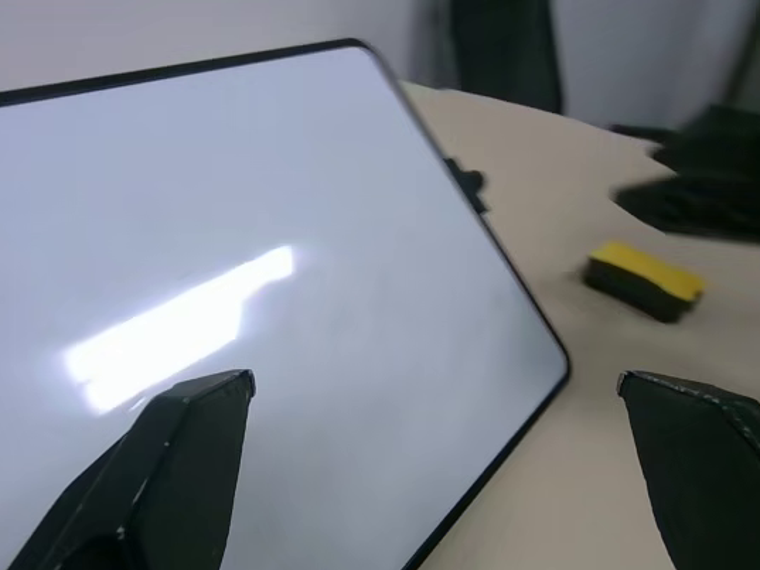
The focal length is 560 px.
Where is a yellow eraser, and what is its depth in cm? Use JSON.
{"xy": [643, 280], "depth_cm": 34.4}
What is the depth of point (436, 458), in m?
0.218
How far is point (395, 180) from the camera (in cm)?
25.3
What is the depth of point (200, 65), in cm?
21.0
